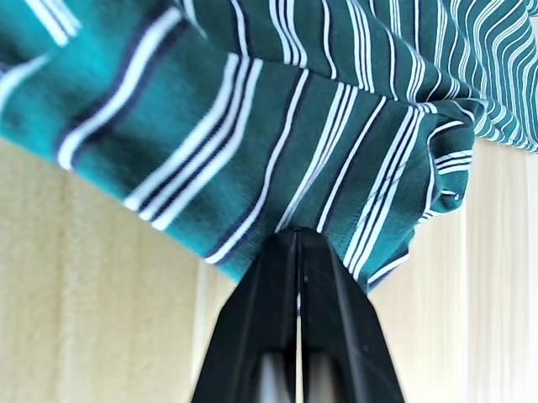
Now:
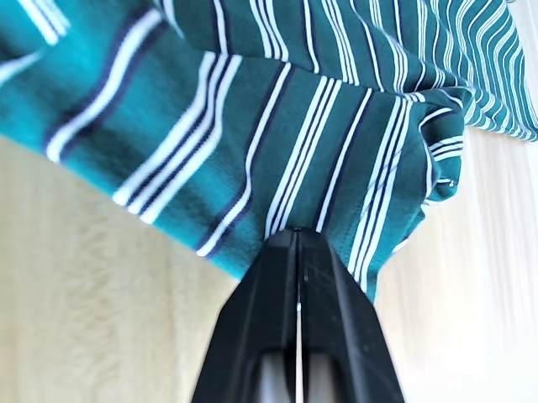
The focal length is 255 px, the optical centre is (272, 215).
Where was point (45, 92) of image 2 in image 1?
moved
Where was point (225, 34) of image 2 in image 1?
moved
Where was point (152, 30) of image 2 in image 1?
moved
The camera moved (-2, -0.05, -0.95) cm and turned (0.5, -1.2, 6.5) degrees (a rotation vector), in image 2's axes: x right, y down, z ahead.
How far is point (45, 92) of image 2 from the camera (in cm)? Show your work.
Same point in image 1: it moved, so can't triangulate
Depth ≈ 6.6 cm
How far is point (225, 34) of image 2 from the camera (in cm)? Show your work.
Same point in image 1: it moved, so can't triangulate
Depth ≈ 8.8 cm
